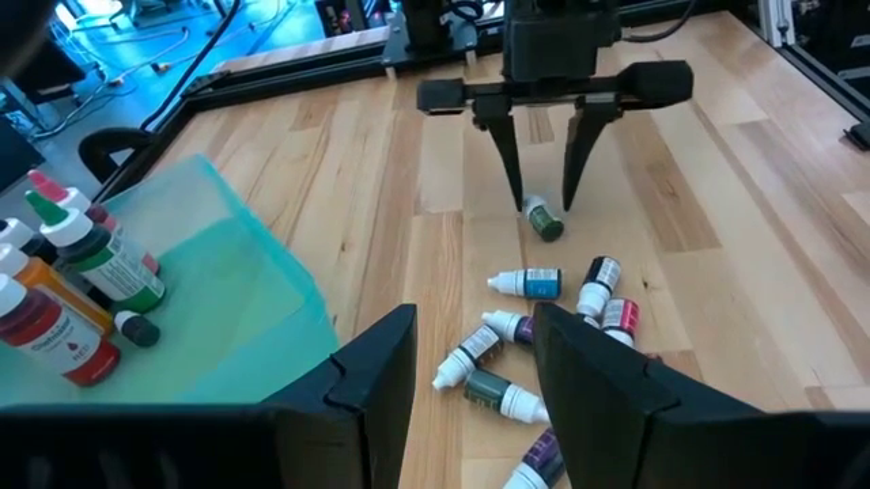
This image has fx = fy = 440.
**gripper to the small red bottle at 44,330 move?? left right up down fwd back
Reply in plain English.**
The TCP reaches the small red bottle at 44,330 after a tool-frame translation of 0.269 meters to the left, 0.093 meters down and 0.153 meters forward.

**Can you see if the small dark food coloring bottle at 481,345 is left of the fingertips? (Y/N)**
N

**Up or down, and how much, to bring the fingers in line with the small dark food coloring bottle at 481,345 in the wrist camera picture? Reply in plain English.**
In the gripper's frame, the small dark food coloring bottle at 481,345 sits relative to its pointing line, up or down, at 0.087 meters down.

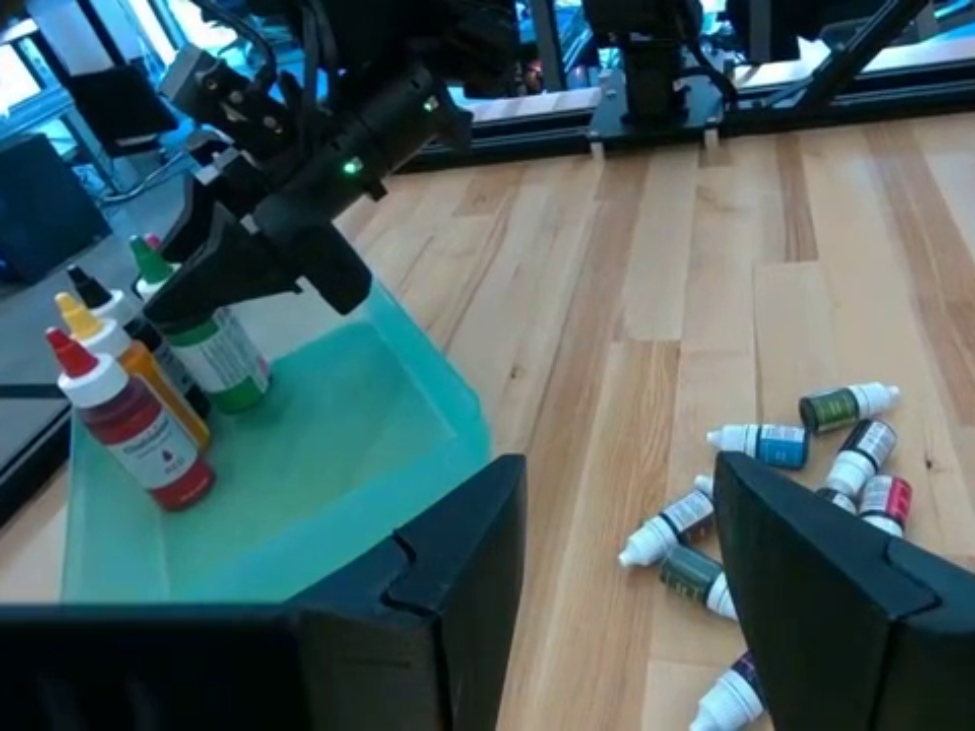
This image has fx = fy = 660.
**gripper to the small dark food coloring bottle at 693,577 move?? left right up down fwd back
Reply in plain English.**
The TCP reaches the small dark food coloring bottle at 693,577 after a tool-frame translation of 0.042 meters to the right, 0.114 meters down and 0.126 meters forward.

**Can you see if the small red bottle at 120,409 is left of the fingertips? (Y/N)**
Y

